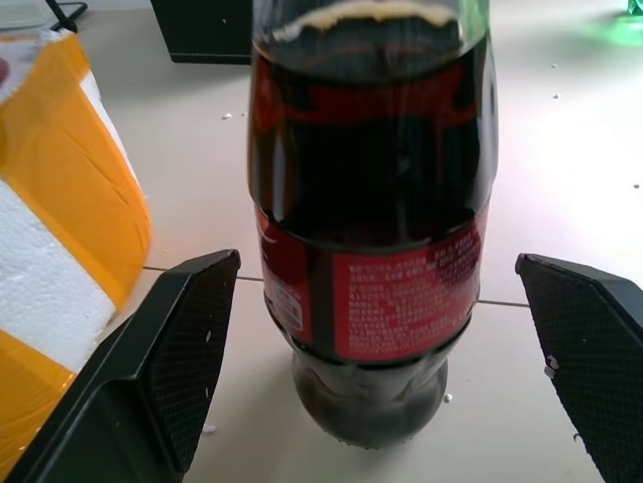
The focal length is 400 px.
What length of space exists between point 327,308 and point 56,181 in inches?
5.17

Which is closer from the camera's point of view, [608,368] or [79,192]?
[608,368]

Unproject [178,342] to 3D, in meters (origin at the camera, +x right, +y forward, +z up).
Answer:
(-0.024, 0.066, -0.017)

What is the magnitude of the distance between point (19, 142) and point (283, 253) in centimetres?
11.8

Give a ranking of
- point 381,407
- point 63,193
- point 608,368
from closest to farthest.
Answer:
point 608,368 < point 381,407 < point 63,193

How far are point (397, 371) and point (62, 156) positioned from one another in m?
0.150

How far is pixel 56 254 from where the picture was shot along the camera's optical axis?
15.0 centimetres

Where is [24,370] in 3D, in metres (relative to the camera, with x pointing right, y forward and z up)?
(-0.103, 0.136, -0.045)

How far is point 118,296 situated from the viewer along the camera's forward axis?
186 millimetres

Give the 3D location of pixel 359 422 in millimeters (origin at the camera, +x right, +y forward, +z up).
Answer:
(11, 115, -52)

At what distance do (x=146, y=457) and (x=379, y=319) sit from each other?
0.045 m

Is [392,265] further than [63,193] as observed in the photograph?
No

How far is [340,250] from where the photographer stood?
0.070m

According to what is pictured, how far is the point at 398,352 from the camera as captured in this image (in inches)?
3.27

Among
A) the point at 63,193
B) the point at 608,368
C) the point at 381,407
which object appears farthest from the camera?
the point at 63,193

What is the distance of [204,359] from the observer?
0.248ft

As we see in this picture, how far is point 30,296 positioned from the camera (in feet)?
0.456

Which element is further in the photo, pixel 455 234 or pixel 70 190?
pixel 70 190

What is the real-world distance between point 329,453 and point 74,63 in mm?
184

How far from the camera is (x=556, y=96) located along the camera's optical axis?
278mm

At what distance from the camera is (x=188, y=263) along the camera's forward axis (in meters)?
0.084

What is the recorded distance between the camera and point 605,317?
2.75 inches

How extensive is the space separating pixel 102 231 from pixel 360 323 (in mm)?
146
